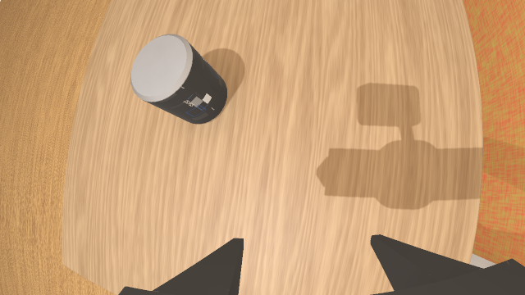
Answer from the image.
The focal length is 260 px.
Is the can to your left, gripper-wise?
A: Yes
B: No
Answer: A
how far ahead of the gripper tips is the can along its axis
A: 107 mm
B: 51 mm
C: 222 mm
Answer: A
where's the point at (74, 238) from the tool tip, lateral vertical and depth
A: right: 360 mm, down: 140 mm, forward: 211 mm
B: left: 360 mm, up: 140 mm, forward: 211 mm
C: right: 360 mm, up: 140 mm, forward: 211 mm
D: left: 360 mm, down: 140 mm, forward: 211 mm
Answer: D
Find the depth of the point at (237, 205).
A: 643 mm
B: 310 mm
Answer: B
